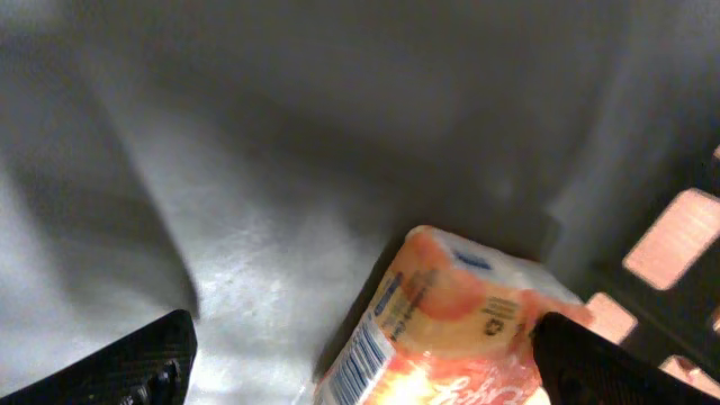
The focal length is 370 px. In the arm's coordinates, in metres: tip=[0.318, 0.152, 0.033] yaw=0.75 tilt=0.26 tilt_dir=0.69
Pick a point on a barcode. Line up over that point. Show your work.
Barcode: at (361, 365)
Going straight down, the gripper lands at: (359, 332)
Offset right in the image ~ 0.000 m
Offset up in the image ~ -0.008 m
Image right, in the arm's axes = (cos(yaw), sin(yaw)) = (cos(0.75), sin(0.75)) = (0.732, 0.682)
Image up, in the arm's axes = (-sin(yaw), cos(yaw)) = (-0.682, 0.732)
Move = offset right * image right + offset up * image up = 0.000 * (0.732, 0.682) + (-0.008) * (-0.682, 0.732) = (0.005, -0.006) m
New position = tip + move = (0.318, 0.152) + (0.005, -0.006) = (0.323, 0.146) m
Length of the move = sqrt(0.005**2 + (-0.006)**2) = 0.008 m
Lined up before moving (within 0.02 m)? 0.008 < 0.02, so yes
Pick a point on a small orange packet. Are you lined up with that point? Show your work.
Small orange packet: at (439, 349)
Going straight down, the gripper lands at: (359, 332)
Offset right in the image ~ 0.015 m
Offset up in the image ~ 0.006 m, ignoring height (the point only appears below the landing spot because of the viewpoint)
Image right, in the arm's axes = (cos(yaw), sin(yaw)) = (cos(0.75), sin(0.75)) = (0.732, 0.682)
Image up, in the arm's axes = (-sin(yaw), cos(yaw)) = (-0.682, 0.732)
Move = offset right * image right + offset up * image up = 0.015 * (0.732, 0.682) + 0.006 * (-0.682, 0.732) = (0.007, 0.015) m
New position = tip + move = (0.318, 0.152) + (0.007, 0.015) = (0.325, 0.167) m
Length of the move = sqrt(0.007**2 + 0.015**2) = 0.017 m
Lined up (within 0.02 m)? 0.017 < 0.02, so yes
